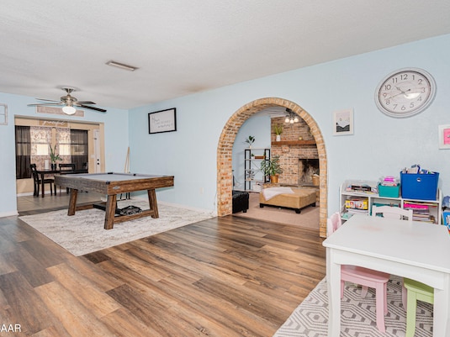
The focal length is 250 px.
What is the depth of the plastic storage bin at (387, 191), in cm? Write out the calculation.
Endpoints: (377, 190), (399, 191)
Actual span ≈ 24.7 cm
Span in pixels = √((399 - 377)² + (191 - 190)²) = 22 px
Distance from the camera = focal length · actual span / span in pixels = 250 · 24.7 / 22 = 280.7 cm
